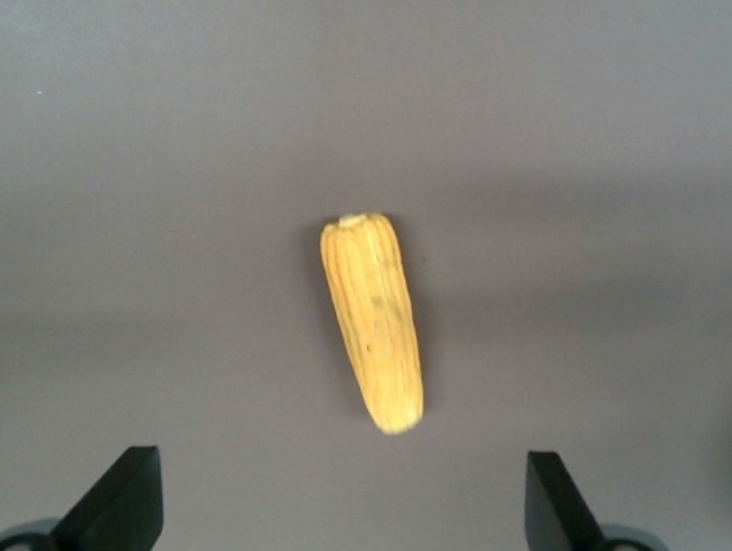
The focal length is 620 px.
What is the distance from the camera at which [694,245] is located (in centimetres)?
44.5

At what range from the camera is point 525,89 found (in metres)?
0.410

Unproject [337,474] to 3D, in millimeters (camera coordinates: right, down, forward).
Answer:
(-22, 154, 495)

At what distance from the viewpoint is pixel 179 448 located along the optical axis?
48.5 cm

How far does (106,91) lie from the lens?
0.406 meters

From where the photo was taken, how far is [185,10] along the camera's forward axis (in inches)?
15.43

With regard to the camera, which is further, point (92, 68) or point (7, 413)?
point (7, 413)

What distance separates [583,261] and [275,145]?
234mm

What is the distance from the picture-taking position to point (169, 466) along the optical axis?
1.606 feet

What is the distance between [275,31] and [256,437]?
29.5 centimetres

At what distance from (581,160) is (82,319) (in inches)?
14.60

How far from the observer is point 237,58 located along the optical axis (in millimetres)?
401

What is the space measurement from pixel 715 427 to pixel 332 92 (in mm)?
395

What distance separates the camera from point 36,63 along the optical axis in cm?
40.0

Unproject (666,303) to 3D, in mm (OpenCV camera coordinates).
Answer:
(226, 21, 458)

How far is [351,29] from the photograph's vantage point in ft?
1.302

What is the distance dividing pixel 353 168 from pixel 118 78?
16.4 cm

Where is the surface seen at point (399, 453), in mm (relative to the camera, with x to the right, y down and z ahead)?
(27, 137, 491)

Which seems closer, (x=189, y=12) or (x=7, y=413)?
(x=189, y=12)

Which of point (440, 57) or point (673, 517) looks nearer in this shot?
point (440, 57)

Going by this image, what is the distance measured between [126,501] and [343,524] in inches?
15.93

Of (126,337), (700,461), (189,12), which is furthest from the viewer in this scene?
(700,461)

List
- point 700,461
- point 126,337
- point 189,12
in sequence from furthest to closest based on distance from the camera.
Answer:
point 700,461, point 126,337, point 189,12
